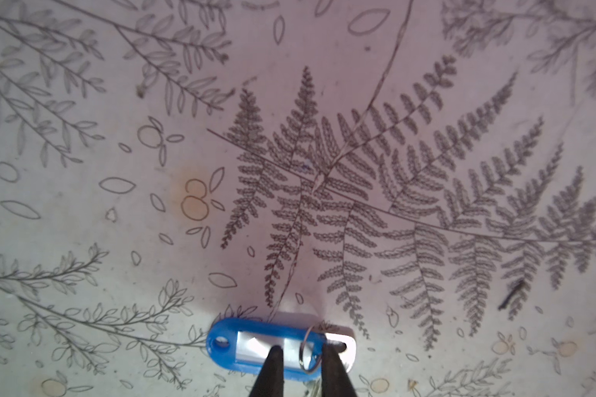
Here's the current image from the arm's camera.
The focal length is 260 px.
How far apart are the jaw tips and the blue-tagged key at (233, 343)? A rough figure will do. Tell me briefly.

I'd put it at 3 cm.

